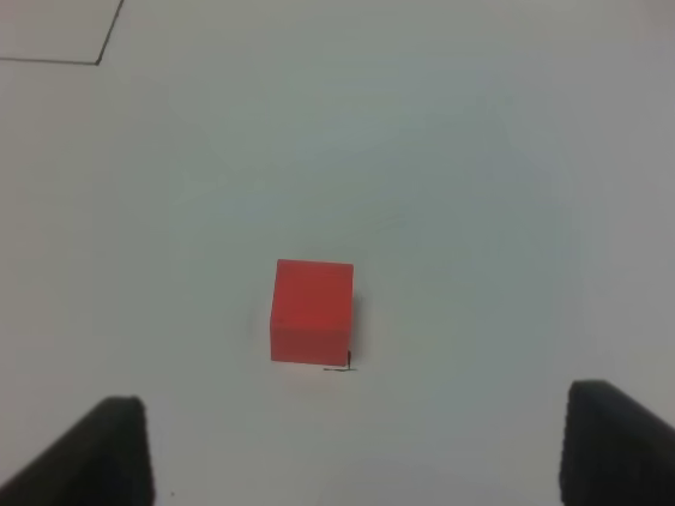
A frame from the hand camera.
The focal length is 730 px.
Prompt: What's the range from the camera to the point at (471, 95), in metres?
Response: 0.521

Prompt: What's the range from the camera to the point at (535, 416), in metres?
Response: 0.380

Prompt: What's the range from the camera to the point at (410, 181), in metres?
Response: 0.469

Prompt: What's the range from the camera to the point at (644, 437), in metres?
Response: 0.097

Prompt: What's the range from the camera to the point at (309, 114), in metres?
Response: 0.498

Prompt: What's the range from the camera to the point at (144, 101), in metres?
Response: 0.495

